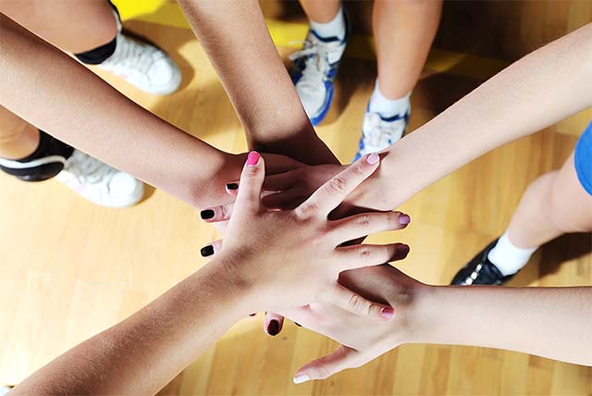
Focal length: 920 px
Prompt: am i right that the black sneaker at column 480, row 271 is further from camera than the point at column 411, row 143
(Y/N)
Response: Y.

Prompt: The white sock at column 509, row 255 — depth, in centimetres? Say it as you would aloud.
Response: One hundred ninety-five centimetres.

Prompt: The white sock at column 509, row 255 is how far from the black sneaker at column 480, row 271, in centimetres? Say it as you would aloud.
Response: Eight centimetres.

